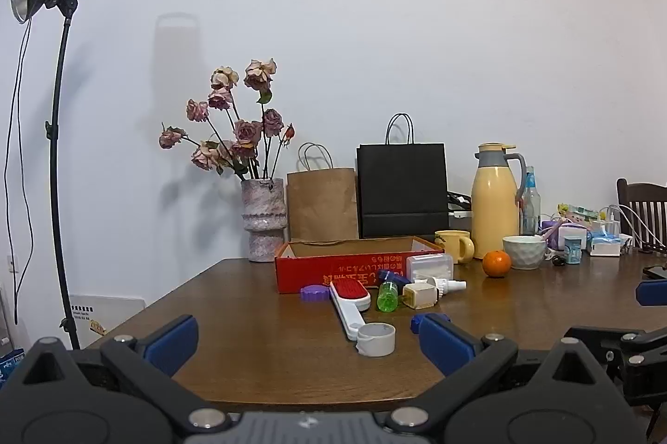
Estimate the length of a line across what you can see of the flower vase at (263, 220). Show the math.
Real span ≈ 12.4 cm
Endpoints: (244, 221), (287, 219)
Apparent span = √((287 - 244)² + (221 - 219)²) = 43 px
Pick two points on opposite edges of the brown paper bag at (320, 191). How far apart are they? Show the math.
Real span ≈ 20.6 cm
Endpoints: (287, 193), (355, 190)
Apparent span = √((355 - 287)² + (193 - 190)²) = 68 px
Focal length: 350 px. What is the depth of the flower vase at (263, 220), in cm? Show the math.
Depth = focal length · real span / apparent span = 350 · 12.4 / 43 = 100.9 cm
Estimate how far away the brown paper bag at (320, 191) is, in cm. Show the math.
Depth = focal length · real span / apparent span = 350 · 20.6 / 68 = 106.0 cm
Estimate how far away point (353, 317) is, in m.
0.458
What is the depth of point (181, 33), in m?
1.050
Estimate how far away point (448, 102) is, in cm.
101.0
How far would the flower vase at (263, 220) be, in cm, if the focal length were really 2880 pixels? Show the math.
Depth = focal length · real span / apparent span = 2880 · 12.4 / 43 = 830.5 cm
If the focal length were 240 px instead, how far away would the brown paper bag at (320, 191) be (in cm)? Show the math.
Depth = focal length · real span / apparent span = 240 · 20.6 / 68 = 72.7 cm
